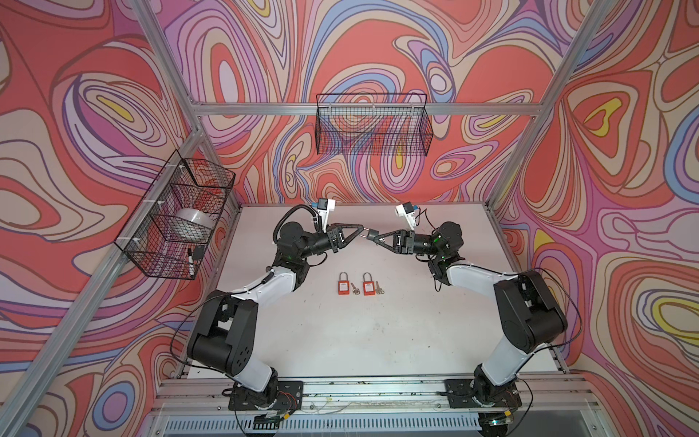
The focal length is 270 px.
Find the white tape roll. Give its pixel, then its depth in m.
(190, 216), 0.753 m
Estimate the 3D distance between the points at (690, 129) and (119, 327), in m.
1.31
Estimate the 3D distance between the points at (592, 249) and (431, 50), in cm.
74.8
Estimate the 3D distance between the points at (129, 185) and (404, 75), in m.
0.86
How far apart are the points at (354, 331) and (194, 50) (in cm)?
99.5
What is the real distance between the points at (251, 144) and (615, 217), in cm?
116.8
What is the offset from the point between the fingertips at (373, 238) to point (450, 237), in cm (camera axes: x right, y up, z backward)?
18.7, 0.6, 8.3
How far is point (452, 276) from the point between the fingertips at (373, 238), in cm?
22.9
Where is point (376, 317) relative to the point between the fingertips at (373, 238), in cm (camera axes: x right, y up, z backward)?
2.3, -27.2, -14.7
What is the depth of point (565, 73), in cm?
83.5
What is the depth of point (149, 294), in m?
0.74
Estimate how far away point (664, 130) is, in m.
0.58
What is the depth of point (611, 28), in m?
0.72
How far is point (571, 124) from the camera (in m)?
0.83
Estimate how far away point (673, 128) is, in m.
0.56
